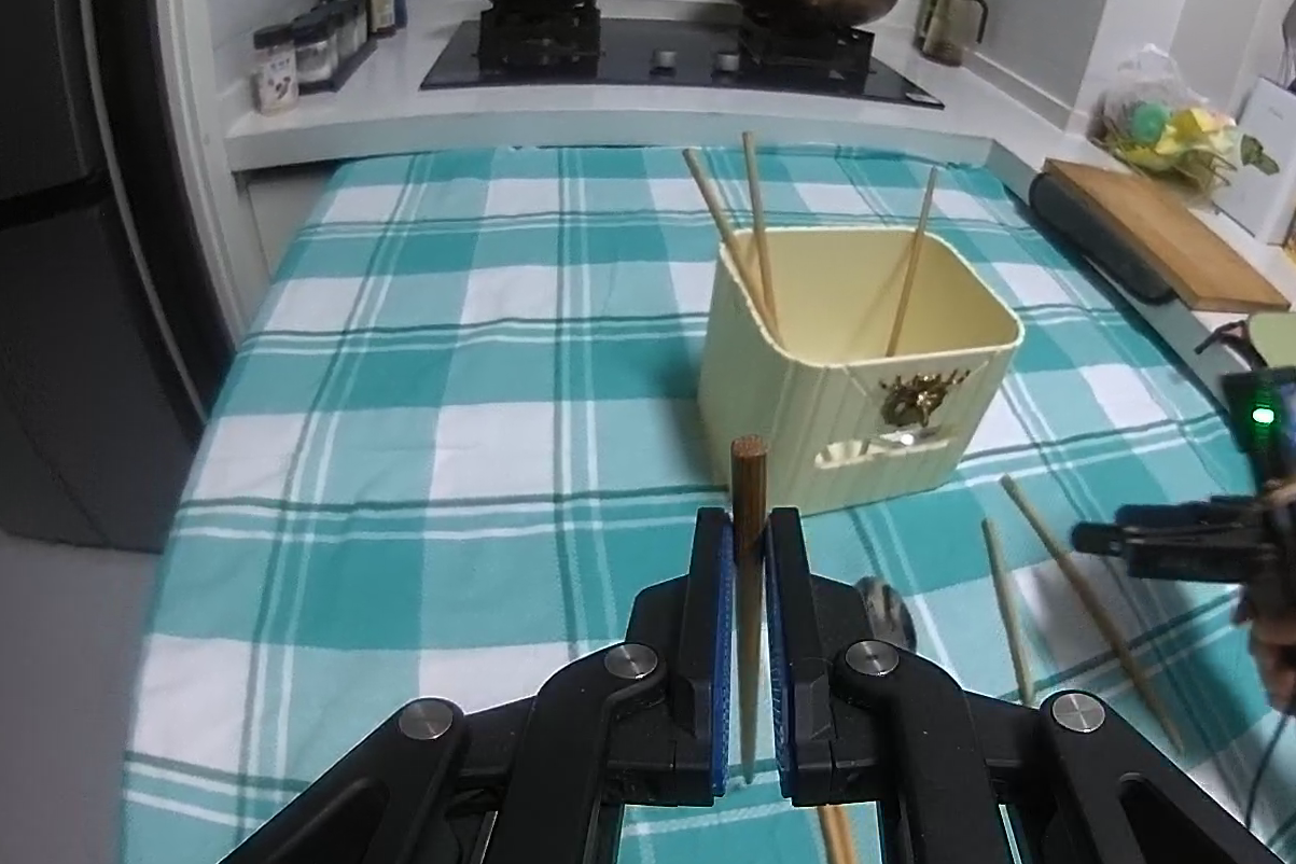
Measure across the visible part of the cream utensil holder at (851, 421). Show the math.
True span ≈ 17.8 cm
Opposite edges: (861, 228), (861, 502)
Apparent span = 502 − 228 = 274 px
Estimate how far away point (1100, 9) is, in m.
0.870
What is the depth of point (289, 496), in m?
0.338
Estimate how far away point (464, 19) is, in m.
1.070
